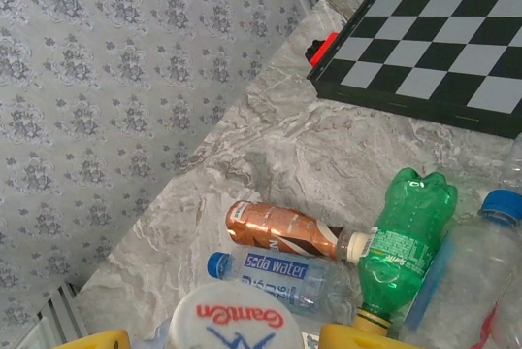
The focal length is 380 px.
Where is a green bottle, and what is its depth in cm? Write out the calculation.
Pixel: (406, 231)
Endpoints: (373, 314), (433, 172)
Apparent size = √((433 - 373)² + (314 - 172)²) = 154 px
Real size ≈ 14.1 cm
Distance from the camera = focal length × real size / apparent size = 380 × 14.1 / 154 = 34.8 cm
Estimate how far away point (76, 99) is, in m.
0.584
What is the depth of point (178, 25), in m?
0.626
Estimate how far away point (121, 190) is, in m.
0.692
